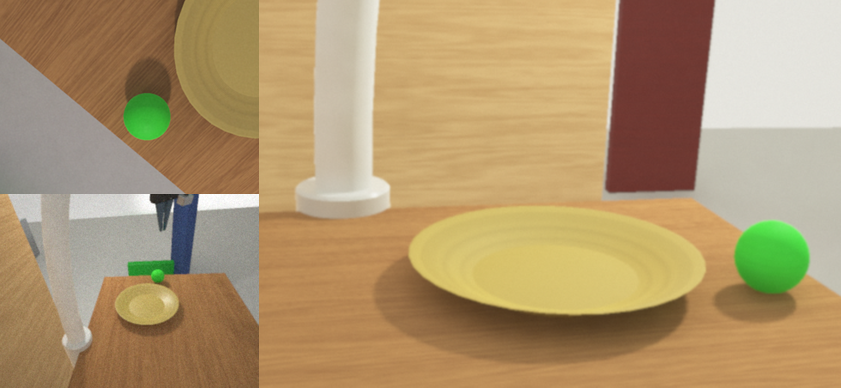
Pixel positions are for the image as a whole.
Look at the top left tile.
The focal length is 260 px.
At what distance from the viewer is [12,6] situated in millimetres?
316

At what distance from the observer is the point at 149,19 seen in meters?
0.309

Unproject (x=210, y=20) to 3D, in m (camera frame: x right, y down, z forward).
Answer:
(0.094, -0.089, 0.297)

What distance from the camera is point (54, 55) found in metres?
0.327

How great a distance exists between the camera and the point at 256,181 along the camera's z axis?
35.4 centimetres

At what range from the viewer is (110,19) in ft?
1.023

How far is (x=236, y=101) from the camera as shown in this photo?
0.319 meters

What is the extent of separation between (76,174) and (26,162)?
0.250m

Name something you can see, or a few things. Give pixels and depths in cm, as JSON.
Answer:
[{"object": "ball", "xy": [146, 116], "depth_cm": 28.1}]

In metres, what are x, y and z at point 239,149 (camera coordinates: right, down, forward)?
(0.152, 0.074, 0.344)

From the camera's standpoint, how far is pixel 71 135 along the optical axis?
1261 mm

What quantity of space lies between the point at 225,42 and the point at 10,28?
257 millimetres

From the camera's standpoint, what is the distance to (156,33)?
12.29 inches

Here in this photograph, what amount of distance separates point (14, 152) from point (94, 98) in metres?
1.124
